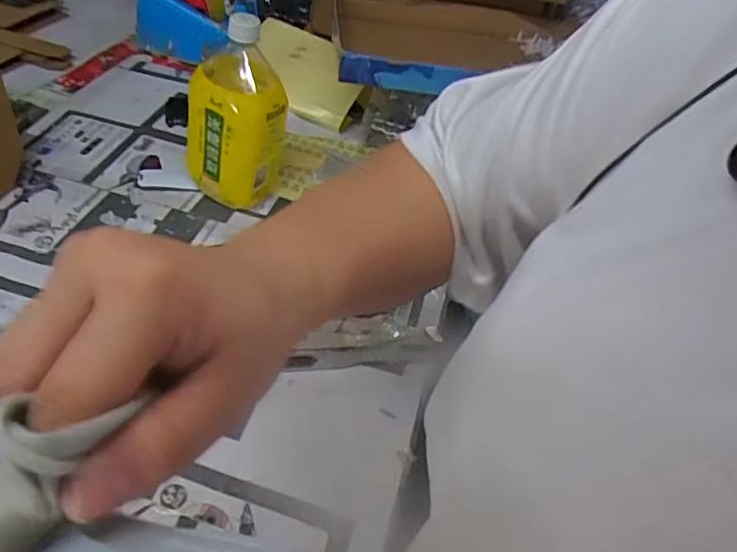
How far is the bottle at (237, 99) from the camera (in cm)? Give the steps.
Endpoints: (241, 12), (235, 209)
Real span ≈ 21.1 cm
Span in pixels = √((241 - 235)² + (209 - 12)²) = 197 px
Focal length ≈ 580 px
Distance from the camera = focal length · real span / span in pixels = 580 · 21.1 / 197 = 62.1 cm
